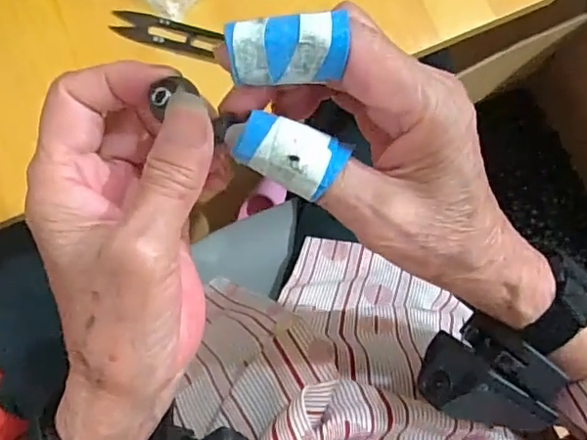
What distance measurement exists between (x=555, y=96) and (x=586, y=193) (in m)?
0.157

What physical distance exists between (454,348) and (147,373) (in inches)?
4.92

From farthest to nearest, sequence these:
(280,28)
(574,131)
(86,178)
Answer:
(574,131), (86,178), (280,28)

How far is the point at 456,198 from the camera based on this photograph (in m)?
0.200

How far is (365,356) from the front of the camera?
315 millimetres

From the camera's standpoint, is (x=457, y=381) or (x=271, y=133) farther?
(x=457, y=381)

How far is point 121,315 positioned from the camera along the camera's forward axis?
184 millimetres

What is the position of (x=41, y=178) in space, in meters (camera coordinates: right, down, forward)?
(-0.089, -0.015, 0.196)

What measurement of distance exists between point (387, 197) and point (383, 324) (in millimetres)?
170

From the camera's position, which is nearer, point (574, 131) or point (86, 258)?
point (86, 258)

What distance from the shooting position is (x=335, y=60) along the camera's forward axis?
182 millimetres

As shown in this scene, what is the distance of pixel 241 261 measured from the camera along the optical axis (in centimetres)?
51.8

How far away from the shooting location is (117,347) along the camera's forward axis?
189 millimetres

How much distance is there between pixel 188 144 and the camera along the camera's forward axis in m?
0.196

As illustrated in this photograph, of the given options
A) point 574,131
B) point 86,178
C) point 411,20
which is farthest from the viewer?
point 574,131

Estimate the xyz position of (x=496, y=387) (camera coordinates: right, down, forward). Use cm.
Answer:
(8.1, 6.7, 22.6)

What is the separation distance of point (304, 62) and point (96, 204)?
0.290ft

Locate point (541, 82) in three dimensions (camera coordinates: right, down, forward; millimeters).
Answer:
(389, -216, 895)

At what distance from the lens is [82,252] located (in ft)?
0.619

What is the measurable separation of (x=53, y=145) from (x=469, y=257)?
0.157 metres

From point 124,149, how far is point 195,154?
37mm

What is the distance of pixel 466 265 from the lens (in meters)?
0.213
